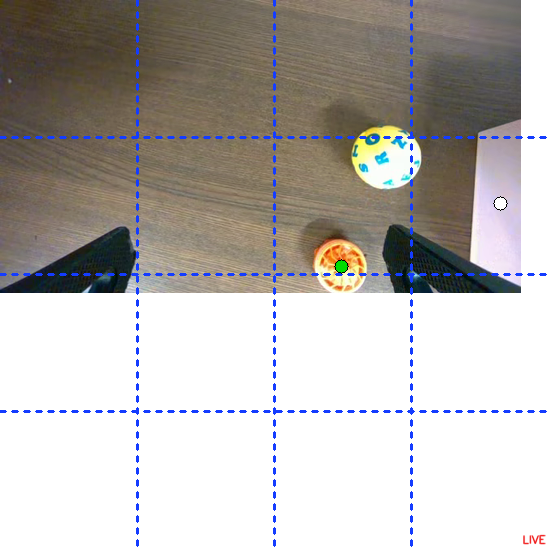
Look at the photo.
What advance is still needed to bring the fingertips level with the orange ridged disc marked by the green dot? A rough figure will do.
112mm

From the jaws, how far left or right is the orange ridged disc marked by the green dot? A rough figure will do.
Right by 80mm

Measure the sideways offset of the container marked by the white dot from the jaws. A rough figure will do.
Right by 238mm

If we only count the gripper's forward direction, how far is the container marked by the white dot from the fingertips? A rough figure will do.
138mm

